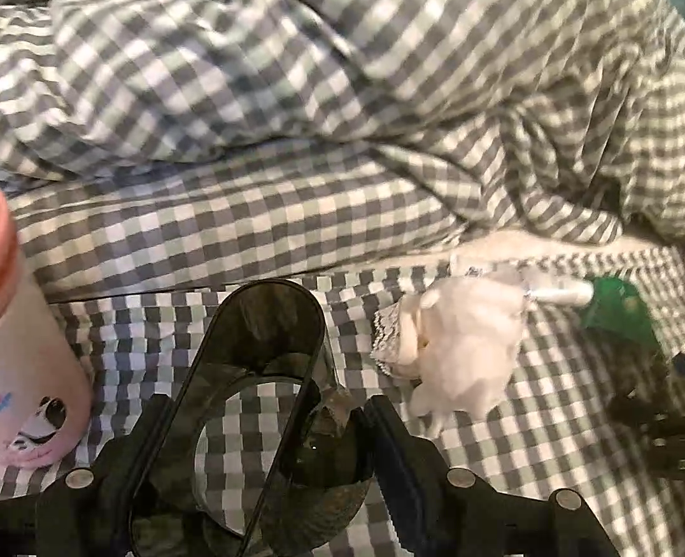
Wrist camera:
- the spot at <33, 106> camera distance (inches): 5.2
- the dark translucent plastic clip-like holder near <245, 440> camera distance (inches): 6.8
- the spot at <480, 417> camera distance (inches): 7.0
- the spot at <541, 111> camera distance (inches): 10.2
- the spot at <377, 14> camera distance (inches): 5.8
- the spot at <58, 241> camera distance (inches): 6.9
